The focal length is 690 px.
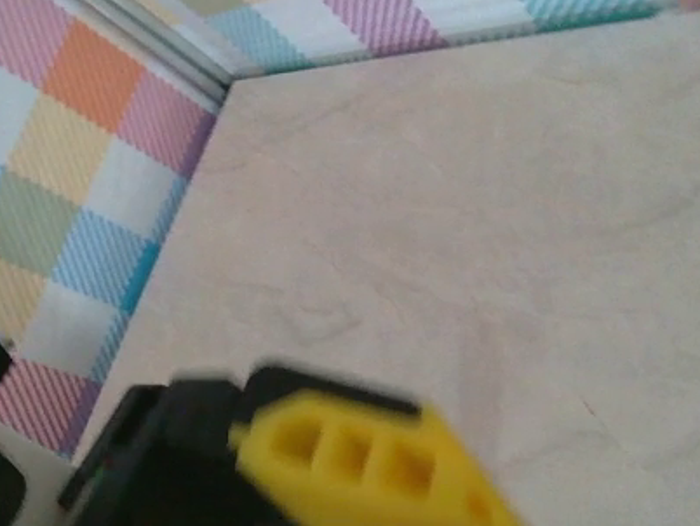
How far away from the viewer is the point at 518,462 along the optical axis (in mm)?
381

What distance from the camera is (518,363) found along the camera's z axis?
408mm

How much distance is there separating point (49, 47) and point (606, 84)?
1.808 ft

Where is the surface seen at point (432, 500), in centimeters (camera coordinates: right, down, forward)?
(1.5, 4.3, 12.2)

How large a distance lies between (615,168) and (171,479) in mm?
359

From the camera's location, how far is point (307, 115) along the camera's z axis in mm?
666

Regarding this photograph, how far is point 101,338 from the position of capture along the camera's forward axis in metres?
0.78

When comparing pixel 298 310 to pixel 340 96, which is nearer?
pixel 298 310

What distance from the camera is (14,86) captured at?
0.69 m

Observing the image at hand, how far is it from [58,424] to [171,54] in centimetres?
43.4

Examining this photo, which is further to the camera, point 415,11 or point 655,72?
point 415,11

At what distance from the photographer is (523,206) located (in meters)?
0.46

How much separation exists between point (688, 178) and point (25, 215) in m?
0.62

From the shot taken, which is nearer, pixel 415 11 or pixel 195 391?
pixel 195 391

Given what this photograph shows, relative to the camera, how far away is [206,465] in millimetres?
138

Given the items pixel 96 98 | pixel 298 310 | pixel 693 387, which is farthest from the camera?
pixel 96 98

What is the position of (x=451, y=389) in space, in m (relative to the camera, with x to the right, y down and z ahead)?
(0.065, 0.080, 0.430)

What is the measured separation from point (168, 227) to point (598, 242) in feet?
1.82

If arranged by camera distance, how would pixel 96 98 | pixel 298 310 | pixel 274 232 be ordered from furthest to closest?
pixel 96 98, pixel 274 232, pixel 298 310

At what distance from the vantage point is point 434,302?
47.0 cm

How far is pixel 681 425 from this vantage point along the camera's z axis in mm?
333

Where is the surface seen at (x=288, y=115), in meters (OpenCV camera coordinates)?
(-0.061, -0.144, 0.690)

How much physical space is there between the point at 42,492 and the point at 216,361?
0.47m
